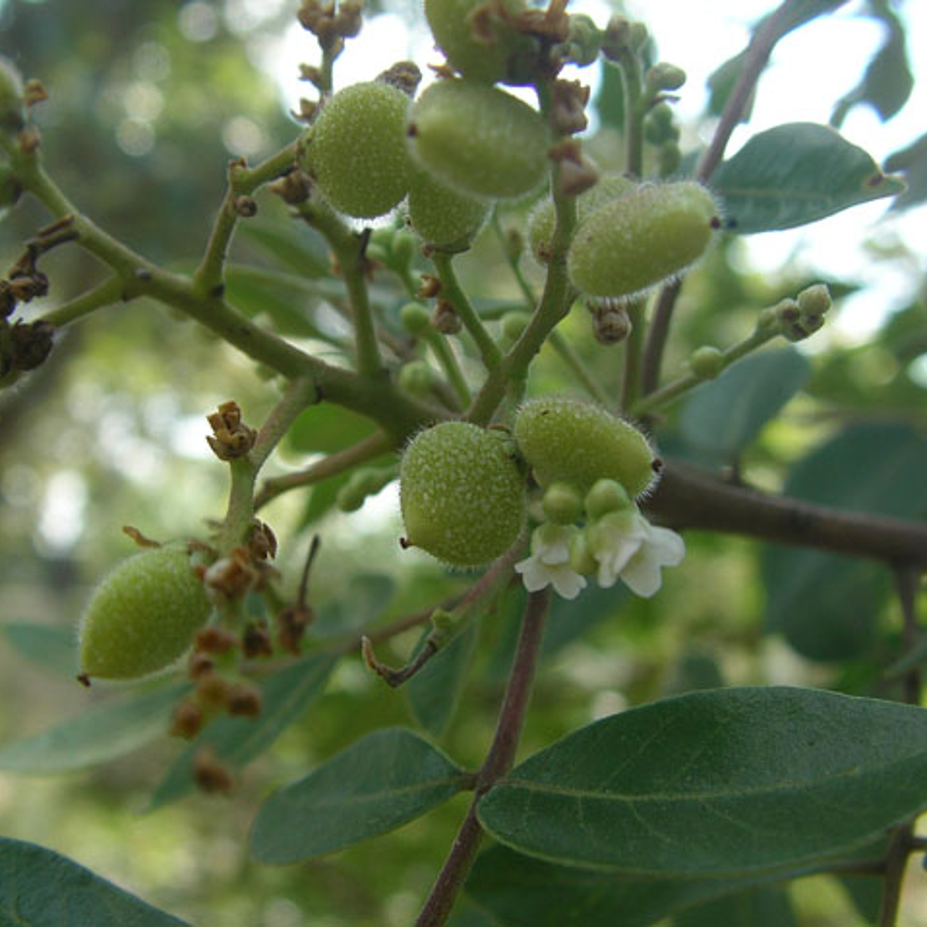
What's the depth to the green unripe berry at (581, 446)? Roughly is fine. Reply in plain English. The camera is 5 in from the green unripe berry at (581, 446).
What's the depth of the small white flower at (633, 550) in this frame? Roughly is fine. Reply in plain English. It's 4 in away.
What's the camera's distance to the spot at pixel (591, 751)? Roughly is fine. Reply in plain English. I'd say 5 in.
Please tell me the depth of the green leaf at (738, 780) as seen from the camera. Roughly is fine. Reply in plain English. It's roughly 5 in from the lens.
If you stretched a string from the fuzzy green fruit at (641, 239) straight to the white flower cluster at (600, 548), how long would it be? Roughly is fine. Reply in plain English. Close to 1 in.
